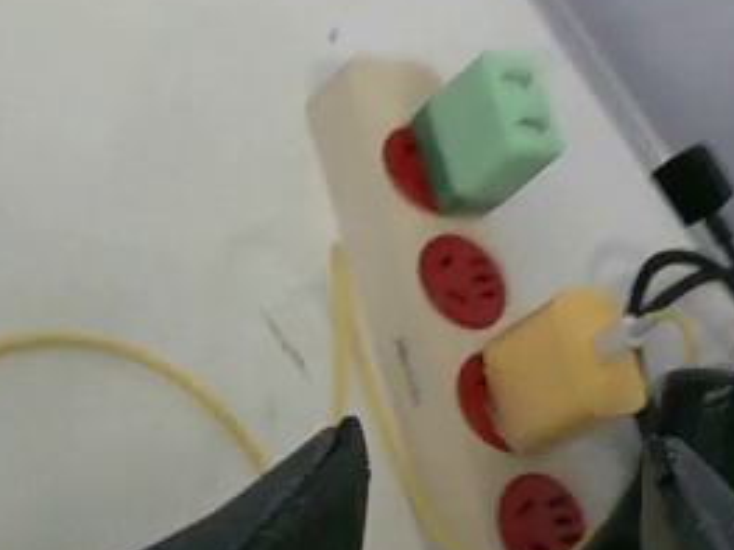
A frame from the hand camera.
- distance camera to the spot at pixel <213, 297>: 347 mm
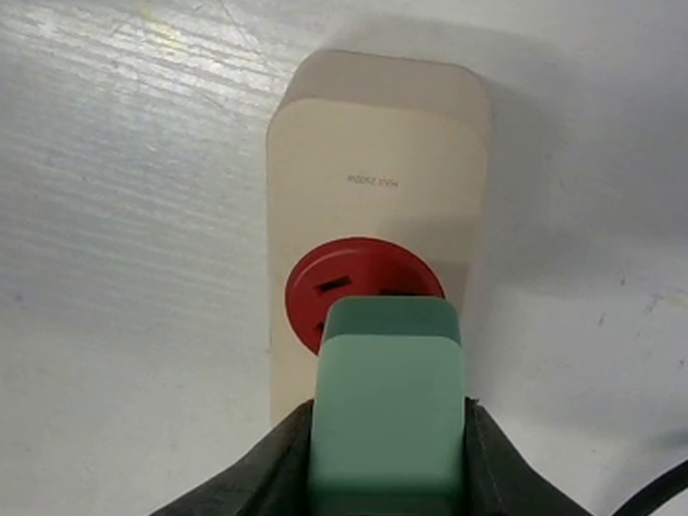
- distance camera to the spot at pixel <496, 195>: 180 mm
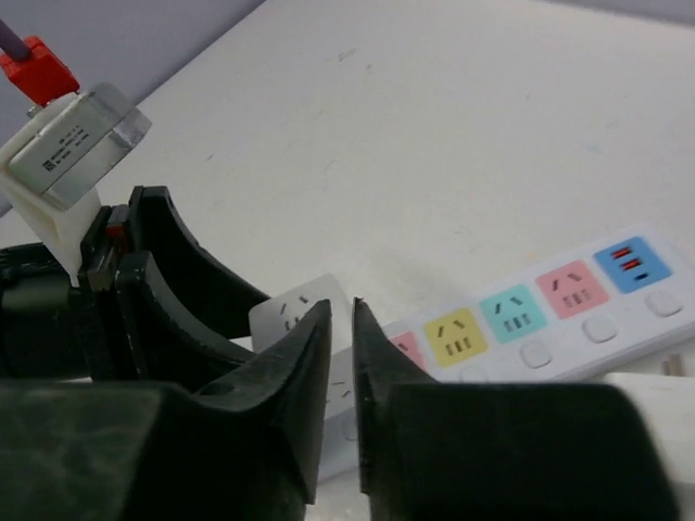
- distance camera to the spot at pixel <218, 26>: 677 mm
